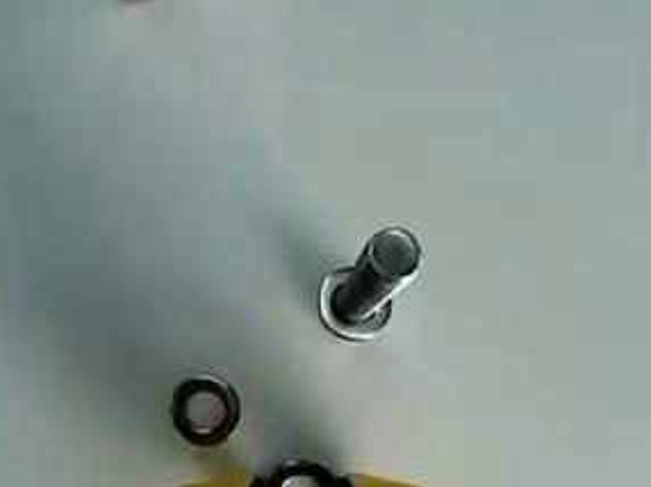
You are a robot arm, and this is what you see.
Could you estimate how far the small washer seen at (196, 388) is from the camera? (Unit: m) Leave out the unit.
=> 0.129
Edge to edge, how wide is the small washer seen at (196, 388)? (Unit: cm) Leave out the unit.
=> 1.9
